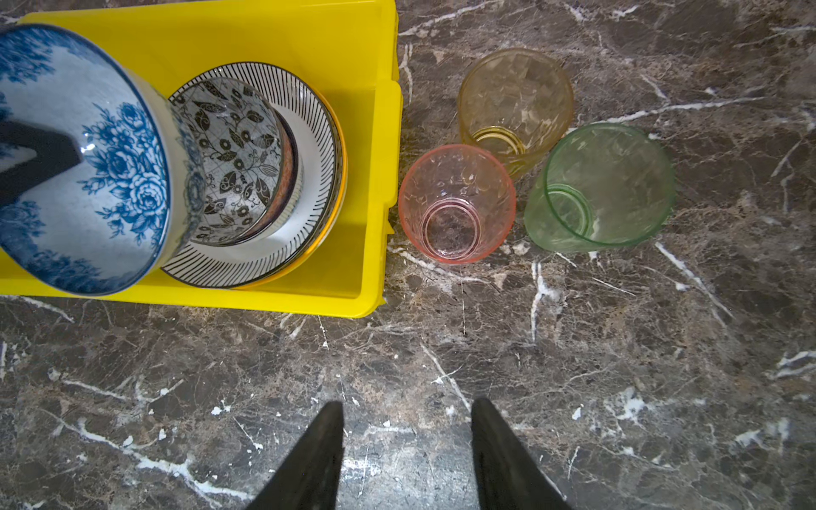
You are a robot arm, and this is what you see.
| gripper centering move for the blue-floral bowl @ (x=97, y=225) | left 18.8 cm; up 2.2 cm |
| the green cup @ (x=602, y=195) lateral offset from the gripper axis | right 18.2 cm |
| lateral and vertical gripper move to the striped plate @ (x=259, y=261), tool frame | left 13.2 cm; down 3.7 cm |
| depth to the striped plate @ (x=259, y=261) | 26.2 cm |
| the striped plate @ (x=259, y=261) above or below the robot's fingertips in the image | above |
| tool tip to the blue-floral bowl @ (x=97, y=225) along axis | 10.4 cm |
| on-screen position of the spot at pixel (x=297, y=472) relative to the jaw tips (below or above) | below |
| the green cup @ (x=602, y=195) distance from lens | 26.4 cm |
